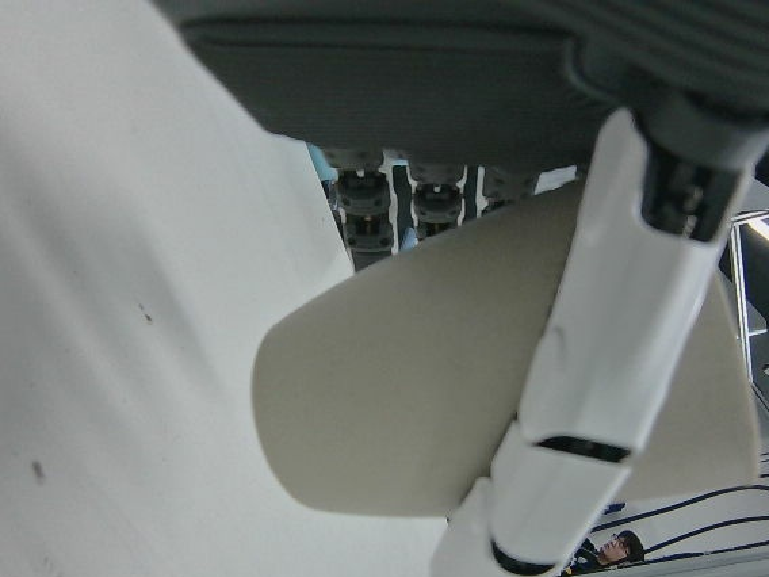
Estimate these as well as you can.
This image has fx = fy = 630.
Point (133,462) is 0.0cm above the table.
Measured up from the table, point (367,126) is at 15.7cm.
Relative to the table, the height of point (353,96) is 15.7cm.
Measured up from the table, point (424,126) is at 16.5cm.
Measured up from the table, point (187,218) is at 0.0cm.
